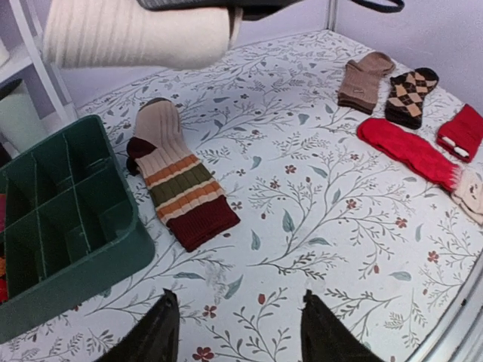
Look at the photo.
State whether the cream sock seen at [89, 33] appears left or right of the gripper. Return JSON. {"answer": "left"}
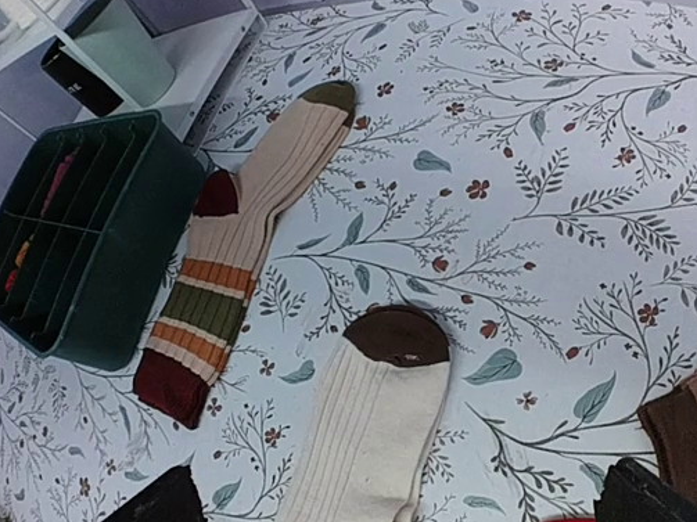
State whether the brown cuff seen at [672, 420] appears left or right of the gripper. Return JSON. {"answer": "right"}
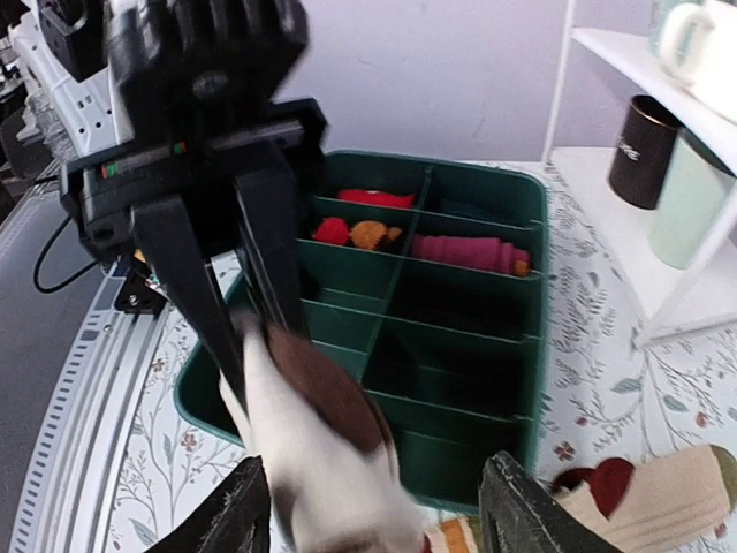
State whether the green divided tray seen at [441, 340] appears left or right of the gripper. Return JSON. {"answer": "right"}
